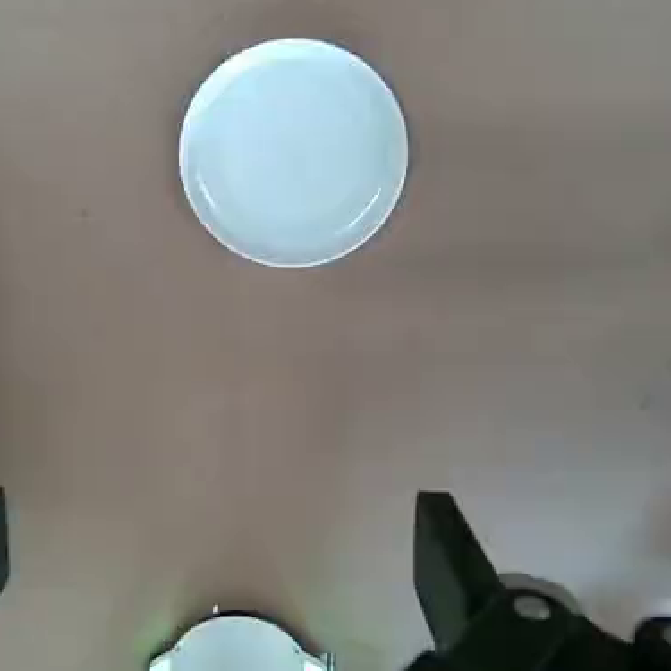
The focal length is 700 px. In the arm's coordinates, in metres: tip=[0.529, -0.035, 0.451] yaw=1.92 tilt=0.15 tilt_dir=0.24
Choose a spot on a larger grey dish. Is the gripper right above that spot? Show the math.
Larger grey dish: at (294, 151)
Where the gripper would land: (258, 193)
Error right in the image ≈ 0.029 m
Error up in the image ≈ 0.035 m
Image right, in the arm's axes = (cos(yaw), sin(yaw)) = (cos(1.92), sin(1.92)) = (-0.342, 0.940)
Image up, in the arm's axes = (-sin(yaw), cos(yaw)) = (-0.940, -0.342)
Move = error right × image right + error up × image up = 0.029 × (-0.342, 0.940) + 0.035 × (-0.940, -0.342) = (-0.043, 0.015) m
New position = tip + move = (0.529, -0.035) + (-0.043, 0.015) = (0.486, -0.020) m
Distance to move = √((-0.043)² + 0.015²) = 0.046 m
Lined up (within 0.02 m)? 0.046 ≥ 0.02, so no
